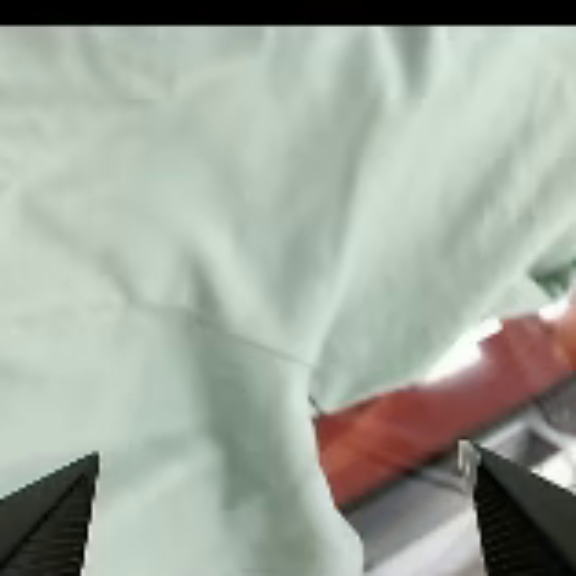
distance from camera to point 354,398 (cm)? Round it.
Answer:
Its depth is about 41 cm.
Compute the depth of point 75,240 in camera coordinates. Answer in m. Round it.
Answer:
Estimated at 0.29 m.
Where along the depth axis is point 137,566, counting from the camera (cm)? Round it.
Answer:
35 cm from the camera.
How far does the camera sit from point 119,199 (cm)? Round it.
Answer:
29 cm, roughly.
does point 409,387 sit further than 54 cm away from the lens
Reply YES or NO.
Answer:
NO
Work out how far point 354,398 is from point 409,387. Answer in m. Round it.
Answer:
Looks like 0.04 m.
